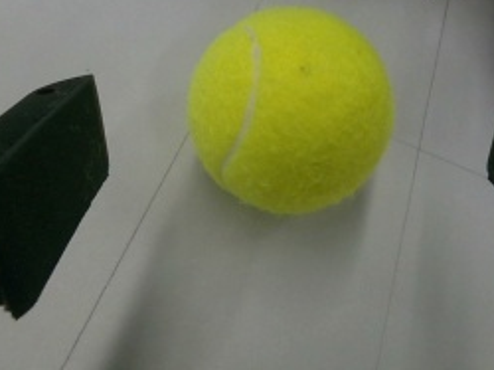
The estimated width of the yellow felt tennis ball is 6.0 centimetres.
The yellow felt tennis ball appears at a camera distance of 11.1 centimetres.
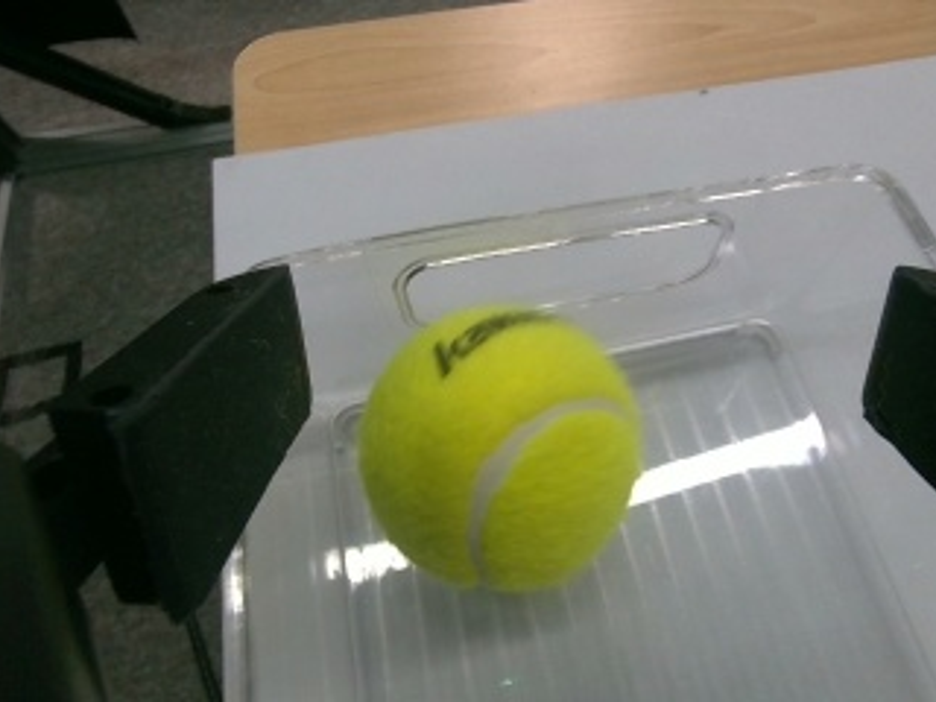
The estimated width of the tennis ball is 6.2 centimetres.
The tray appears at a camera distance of 17.7 centimetres.
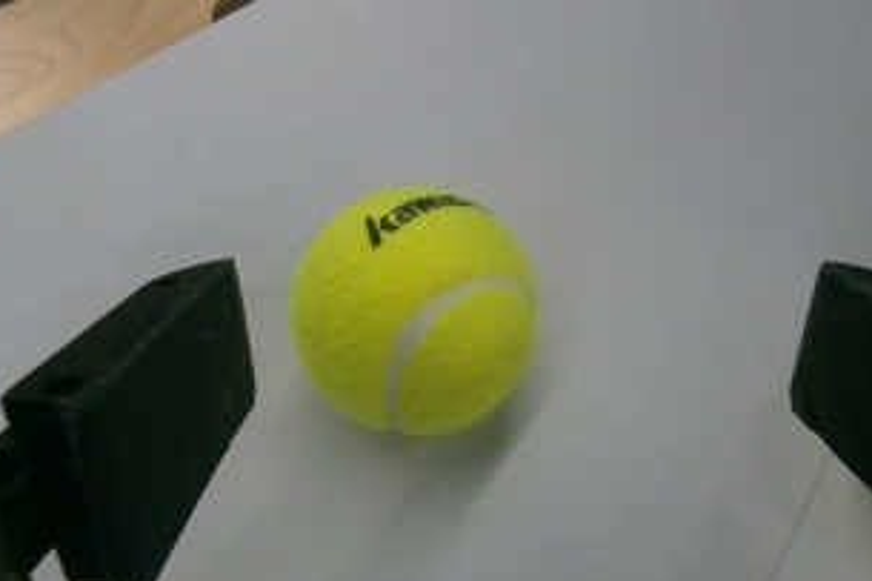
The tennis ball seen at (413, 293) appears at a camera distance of 14.1 centimetres.
